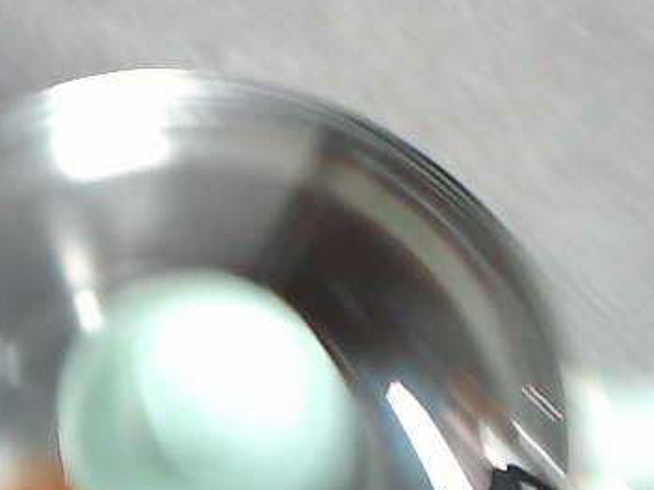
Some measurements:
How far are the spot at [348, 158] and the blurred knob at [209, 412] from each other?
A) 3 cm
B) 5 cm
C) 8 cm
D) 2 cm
C)
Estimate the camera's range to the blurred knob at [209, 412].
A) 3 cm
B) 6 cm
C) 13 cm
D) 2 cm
C)
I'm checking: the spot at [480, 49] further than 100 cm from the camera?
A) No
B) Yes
A)
